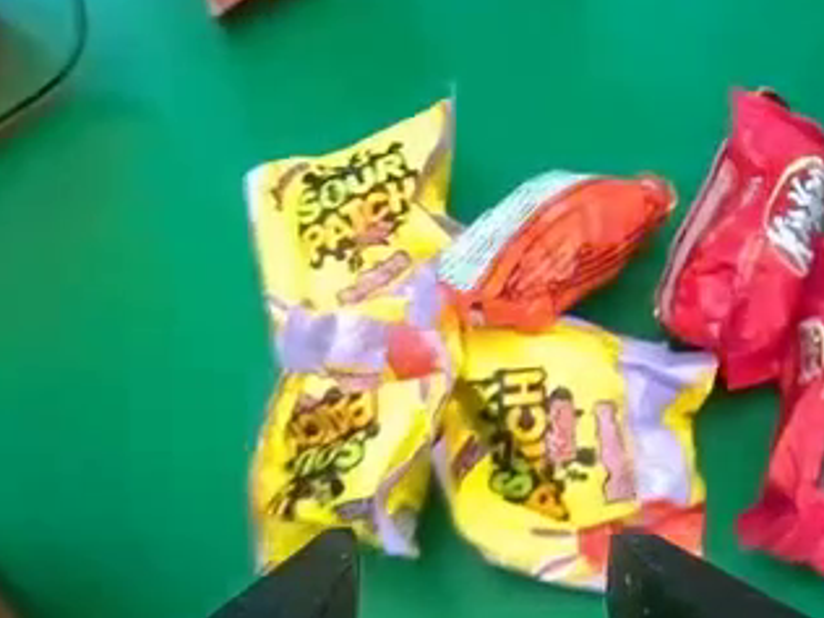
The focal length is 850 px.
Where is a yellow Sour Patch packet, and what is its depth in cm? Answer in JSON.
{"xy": [348, 207], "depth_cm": 23.9}
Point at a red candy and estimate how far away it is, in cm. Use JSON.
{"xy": [741, 254], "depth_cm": 20.0}
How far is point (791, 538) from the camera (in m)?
0.180
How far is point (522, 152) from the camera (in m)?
0.257
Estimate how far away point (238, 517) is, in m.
0.228
